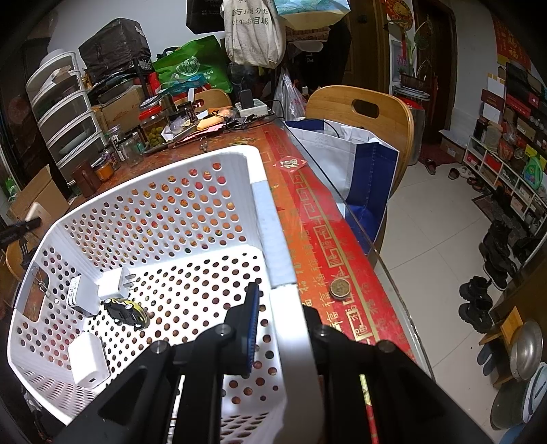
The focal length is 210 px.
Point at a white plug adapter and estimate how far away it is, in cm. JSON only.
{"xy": [113, 283], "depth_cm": 22.5}
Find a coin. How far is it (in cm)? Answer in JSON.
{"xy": [339, 289], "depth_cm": 20.2}
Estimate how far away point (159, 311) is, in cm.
20.1
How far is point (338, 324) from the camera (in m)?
0.181
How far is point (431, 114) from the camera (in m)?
1.471
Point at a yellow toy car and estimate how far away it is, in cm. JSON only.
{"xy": [127, 311], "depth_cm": 17.9}
